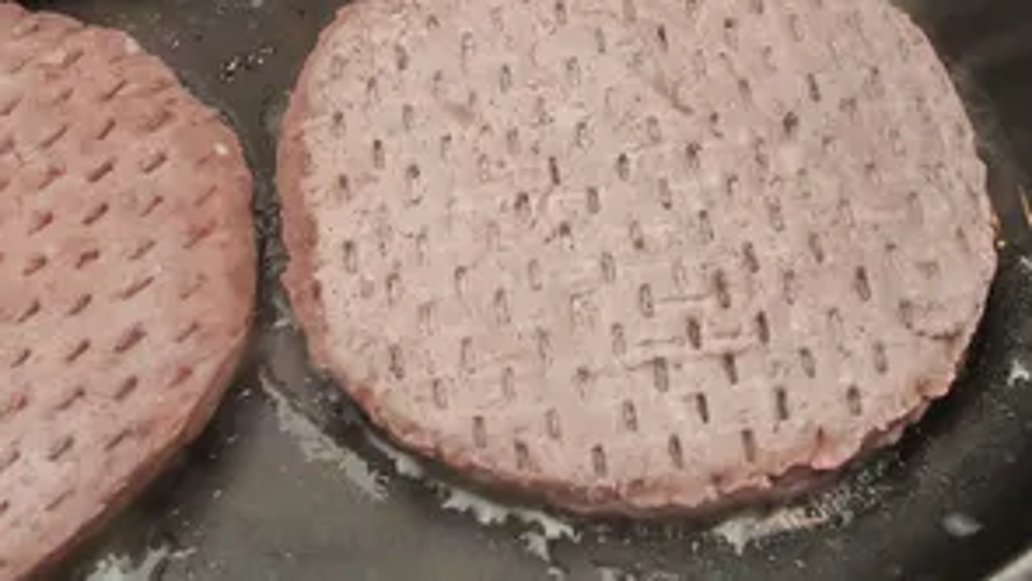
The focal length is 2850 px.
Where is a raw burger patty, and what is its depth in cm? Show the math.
Position in the image: (631, 215)
Opposite edges: (281, 180), (995, 257)
Size in pixels = sqrt((995 - 281)^2 + (257 - 180)^2) = 718 px
Real size: about 10.5 cm
Depth = focal length * real size / size in pixels = 2850 * 10.5 / 718 = 41.7 cm
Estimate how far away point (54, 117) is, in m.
0.430
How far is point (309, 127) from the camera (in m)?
0.429
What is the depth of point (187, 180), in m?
0.422
